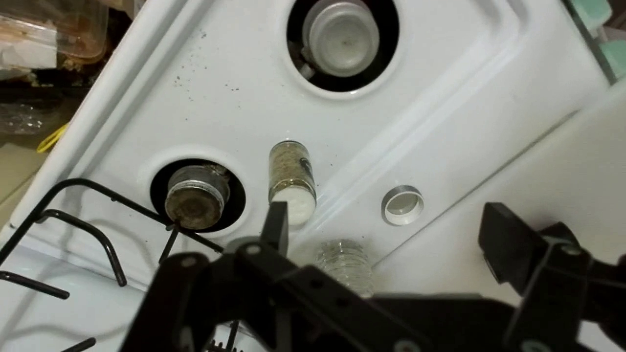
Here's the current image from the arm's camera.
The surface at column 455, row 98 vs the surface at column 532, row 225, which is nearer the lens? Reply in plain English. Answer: The surface at column 455, row 98 is in front.
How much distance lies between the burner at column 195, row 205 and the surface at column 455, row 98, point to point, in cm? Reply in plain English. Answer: My estimate is 28.5 cm.
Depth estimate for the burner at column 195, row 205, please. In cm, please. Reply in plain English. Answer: I'd estimate 38.3 cm.
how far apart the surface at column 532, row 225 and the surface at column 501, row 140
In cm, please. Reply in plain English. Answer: Approximately 12.2 cm.
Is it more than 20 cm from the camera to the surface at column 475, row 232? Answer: yes
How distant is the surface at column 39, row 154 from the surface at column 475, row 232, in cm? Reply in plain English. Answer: Around 66.3 cm.
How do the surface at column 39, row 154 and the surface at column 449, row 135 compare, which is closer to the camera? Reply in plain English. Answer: Pretty sure it's the surface at column 449, row 135.
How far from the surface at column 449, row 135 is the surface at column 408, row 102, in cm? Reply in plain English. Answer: Looks like 5.3 cm.
